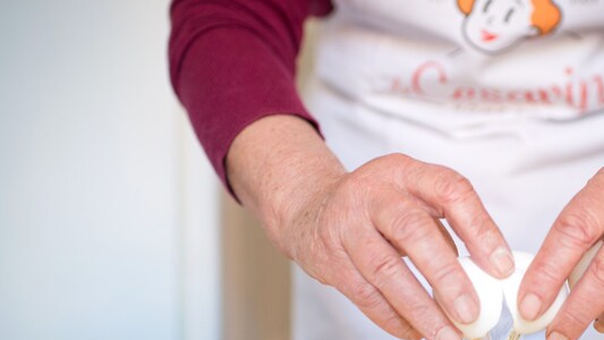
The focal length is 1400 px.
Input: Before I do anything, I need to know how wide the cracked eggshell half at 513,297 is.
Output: 42 millimeters
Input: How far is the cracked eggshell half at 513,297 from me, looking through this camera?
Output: 689 millimeters
